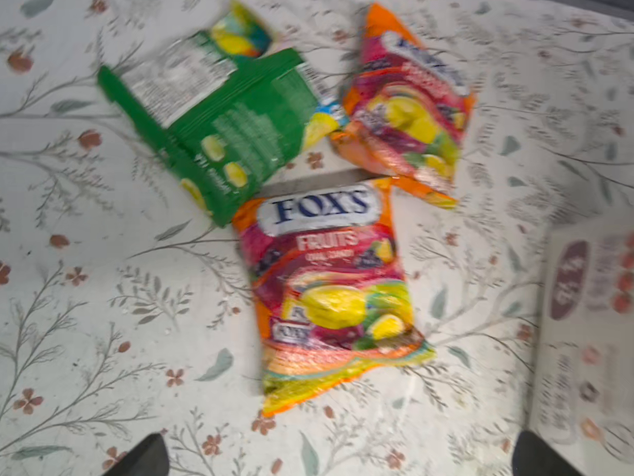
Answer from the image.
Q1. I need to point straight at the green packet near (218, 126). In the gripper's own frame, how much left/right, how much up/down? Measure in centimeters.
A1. 8.5 centimeters to the left, then 5.2 centimeters up

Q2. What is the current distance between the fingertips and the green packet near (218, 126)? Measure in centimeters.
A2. 23.2 centimeters

